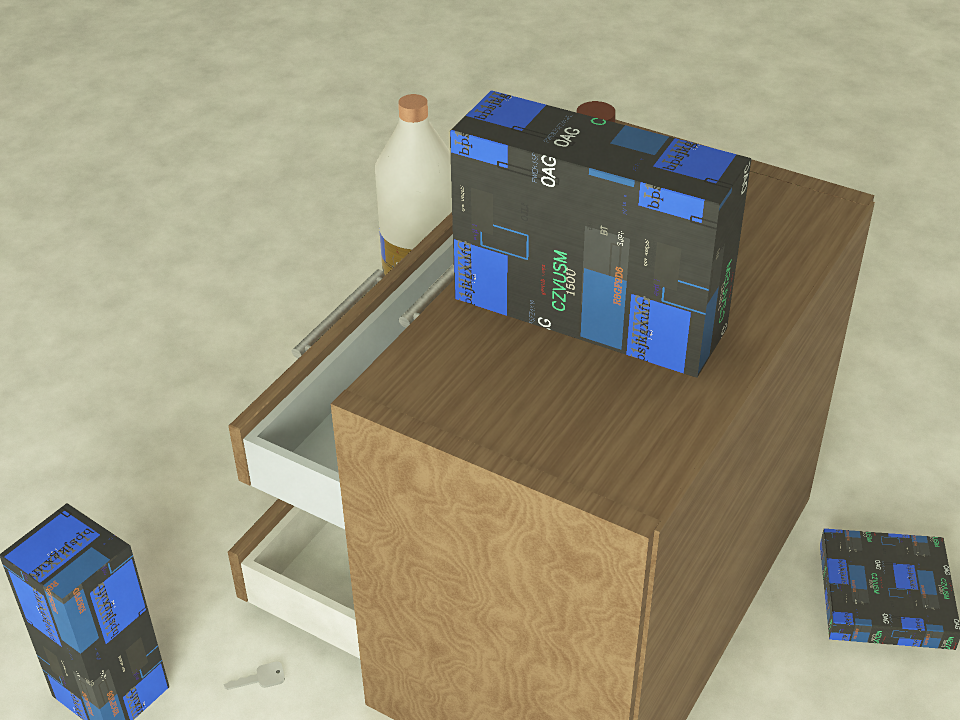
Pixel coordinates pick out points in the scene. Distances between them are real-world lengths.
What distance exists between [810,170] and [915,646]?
79.0 cm

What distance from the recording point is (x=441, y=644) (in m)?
1.076

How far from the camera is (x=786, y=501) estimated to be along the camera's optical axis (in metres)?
1.266

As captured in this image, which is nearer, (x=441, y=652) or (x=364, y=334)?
(x=441, y=652)

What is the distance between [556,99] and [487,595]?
1.136 metres

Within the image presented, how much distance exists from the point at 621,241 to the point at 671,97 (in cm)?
110.9

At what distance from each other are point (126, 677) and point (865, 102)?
4.428ft

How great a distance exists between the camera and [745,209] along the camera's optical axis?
3.725 feet

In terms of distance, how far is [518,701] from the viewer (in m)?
1.066

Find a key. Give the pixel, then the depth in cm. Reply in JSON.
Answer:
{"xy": [262, 676], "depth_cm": 122.6}

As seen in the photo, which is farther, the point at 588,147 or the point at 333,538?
the point at 333,538

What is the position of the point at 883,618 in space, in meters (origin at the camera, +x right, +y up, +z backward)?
(0.370, -0.237, -1.239)

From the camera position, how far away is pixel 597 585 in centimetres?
92.2

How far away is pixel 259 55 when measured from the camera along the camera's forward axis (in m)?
2.092

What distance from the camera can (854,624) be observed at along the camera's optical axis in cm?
123.5

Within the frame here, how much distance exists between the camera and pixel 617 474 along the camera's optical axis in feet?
2.977

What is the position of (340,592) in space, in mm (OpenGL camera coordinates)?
(-132, -220, -1276)

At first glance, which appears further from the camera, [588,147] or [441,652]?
[441,652]
